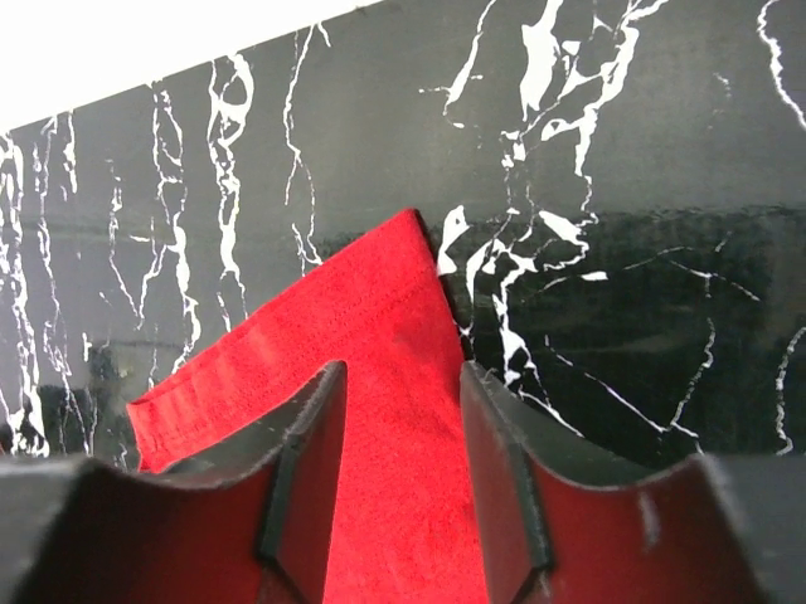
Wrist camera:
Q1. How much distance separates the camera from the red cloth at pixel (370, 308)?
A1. 170 mm

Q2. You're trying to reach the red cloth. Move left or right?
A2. Left

